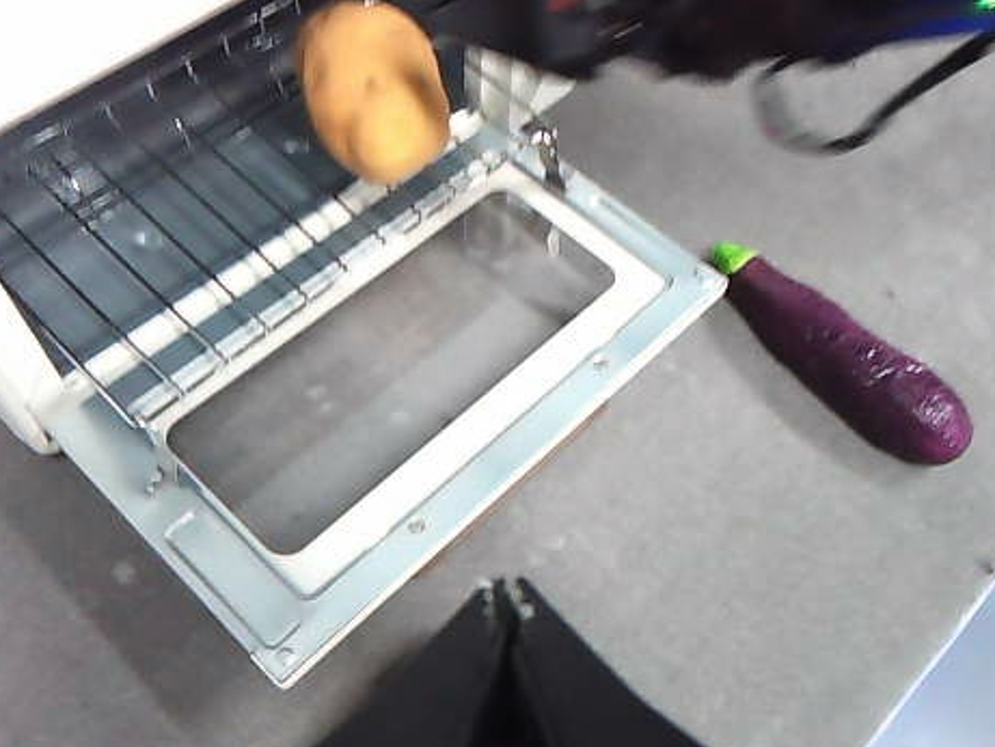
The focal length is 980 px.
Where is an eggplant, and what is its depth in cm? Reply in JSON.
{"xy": [886, 391], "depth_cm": 48.5}
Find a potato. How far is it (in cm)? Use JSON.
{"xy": [367, 61], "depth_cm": 41.5}
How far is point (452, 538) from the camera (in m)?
0.42
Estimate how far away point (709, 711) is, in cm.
43.4
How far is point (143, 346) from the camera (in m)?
0.45
